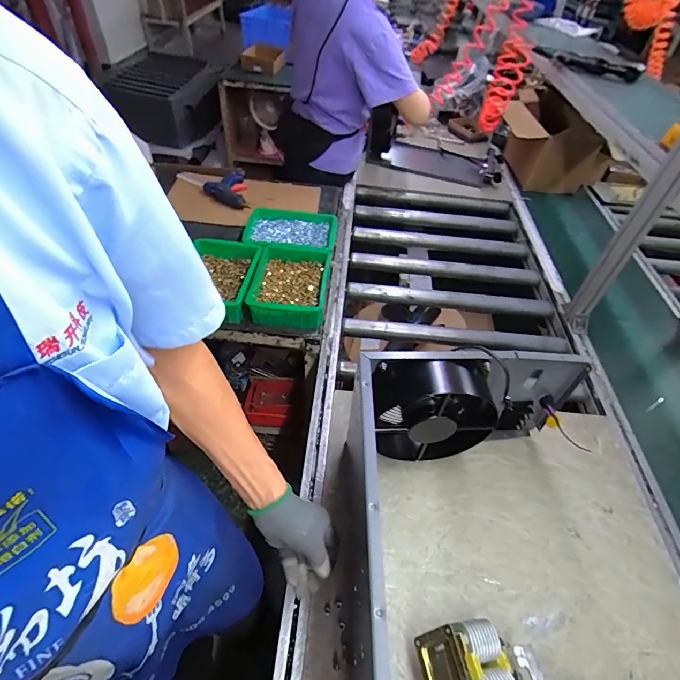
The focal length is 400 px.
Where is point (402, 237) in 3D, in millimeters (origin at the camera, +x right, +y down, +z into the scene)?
(207, -333, 1321)

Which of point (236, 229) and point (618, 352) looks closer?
point (618, 352)

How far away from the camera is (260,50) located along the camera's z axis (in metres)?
2.25

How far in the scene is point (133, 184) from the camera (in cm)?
25.8

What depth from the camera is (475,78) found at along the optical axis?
1.81m

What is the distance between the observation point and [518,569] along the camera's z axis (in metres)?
0.62

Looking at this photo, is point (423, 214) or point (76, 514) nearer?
point (76, 514)

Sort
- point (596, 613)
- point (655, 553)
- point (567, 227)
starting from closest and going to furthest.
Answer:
point (596, 613) < point (655, 553) < point (567, 227)

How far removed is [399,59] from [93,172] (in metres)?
1.17

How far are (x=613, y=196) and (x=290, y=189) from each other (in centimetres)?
117.1

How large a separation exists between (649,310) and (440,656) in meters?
1.04

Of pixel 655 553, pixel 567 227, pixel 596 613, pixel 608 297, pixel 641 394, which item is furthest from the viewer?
pixel 567 227

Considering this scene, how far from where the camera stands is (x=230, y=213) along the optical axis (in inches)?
49.84

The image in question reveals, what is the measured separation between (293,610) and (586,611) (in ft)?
1.47

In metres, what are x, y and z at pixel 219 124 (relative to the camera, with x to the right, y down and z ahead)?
(-0.679, -1.209, 2.328)

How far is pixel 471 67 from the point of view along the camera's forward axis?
1.79m

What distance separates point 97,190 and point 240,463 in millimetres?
341

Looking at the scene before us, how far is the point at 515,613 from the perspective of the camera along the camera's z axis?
1.901 ft

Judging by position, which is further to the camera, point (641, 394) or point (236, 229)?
point (236, 229)

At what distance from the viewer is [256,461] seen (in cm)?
48.9

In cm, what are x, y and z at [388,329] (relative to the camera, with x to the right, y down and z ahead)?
(12.6, -2.6, 102.9)

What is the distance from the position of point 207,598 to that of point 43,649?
289mm

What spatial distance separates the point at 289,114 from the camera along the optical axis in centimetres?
145.6
